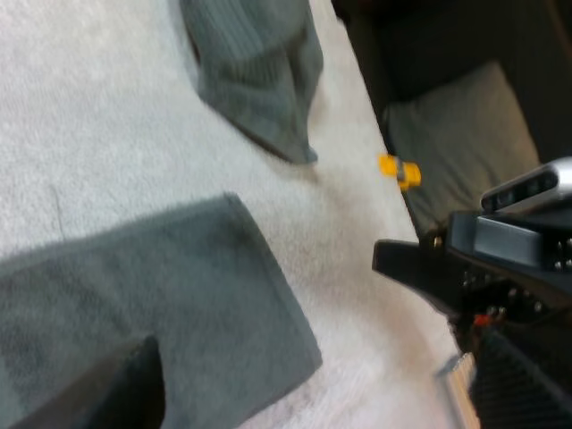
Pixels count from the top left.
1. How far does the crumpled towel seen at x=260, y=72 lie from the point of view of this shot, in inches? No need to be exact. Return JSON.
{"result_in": 17}
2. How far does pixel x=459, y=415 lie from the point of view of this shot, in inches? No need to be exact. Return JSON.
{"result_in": 23}
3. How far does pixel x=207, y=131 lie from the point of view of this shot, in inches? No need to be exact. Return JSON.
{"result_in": 17}
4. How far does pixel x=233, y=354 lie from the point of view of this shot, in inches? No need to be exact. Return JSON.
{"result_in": 15}
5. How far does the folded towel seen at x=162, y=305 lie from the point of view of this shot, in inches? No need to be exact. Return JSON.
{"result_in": 13}
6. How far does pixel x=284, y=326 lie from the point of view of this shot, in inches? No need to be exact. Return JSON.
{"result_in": 16}
